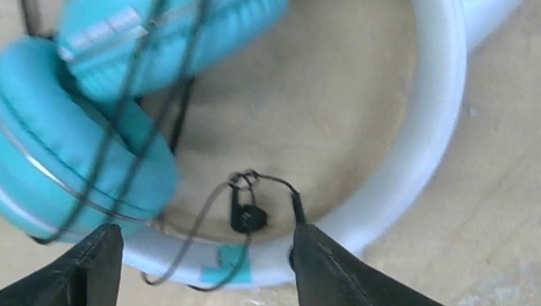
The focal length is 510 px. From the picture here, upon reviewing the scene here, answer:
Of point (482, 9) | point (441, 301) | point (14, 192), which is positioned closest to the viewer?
point (14, 192)

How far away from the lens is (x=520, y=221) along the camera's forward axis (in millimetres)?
259

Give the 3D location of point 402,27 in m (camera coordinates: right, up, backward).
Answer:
(0.059, 0.057, -0.241)

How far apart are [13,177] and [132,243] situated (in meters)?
0.06

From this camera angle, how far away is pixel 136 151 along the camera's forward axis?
0.612 feet

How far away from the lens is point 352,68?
0.796ft

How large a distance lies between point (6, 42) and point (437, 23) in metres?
0.19

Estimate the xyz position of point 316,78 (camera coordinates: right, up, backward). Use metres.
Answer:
(0.020, 0.035, -0.242)

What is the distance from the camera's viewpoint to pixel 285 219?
9.92 inches

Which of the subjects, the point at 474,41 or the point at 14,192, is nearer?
the point at 14,192

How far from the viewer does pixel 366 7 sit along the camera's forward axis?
23.9 cm

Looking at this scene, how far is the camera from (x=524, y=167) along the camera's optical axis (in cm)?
25.5

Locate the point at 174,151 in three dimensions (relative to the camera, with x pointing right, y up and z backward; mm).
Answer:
(-47, 1, -243)

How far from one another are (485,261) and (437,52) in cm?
11.9

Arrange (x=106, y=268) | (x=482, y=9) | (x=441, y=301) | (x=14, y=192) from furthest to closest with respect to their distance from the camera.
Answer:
1. (x=441, y=301)
2. (x=482, y=9)
3. (x=14, y=192)
4. (x=106, y=268)

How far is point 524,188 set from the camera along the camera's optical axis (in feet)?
0.84

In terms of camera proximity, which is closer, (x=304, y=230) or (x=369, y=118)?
(x=304, y=230)

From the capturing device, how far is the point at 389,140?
0.817 ft

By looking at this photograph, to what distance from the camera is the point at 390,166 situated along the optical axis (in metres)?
0.22

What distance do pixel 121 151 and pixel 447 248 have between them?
170 millimetres

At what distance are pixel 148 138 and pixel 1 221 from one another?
0.11 m

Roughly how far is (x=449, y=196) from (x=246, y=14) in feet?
0.47

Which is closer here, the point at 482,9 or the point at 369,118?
the point at 482,9
